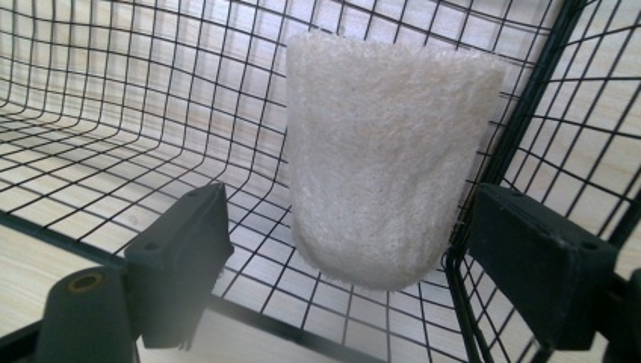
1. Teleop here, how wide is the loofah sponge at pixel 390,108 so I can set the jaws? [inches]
A grasp on the loofah sponge at pixel 390,108 requires a jaw opening of about 1.8in.
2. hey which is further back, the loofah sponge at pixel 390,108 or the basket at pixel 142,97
Comparing the loofah sponge at pixel 390,108 with the basket at pixel 142,97, the object at greater depth is the basket.
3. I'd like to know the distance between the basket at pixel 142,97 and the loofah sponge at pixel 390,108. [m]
Between the basket at pixel 142,97 and the loofah sponge at pixel 390,108, the distance is 0.154m.
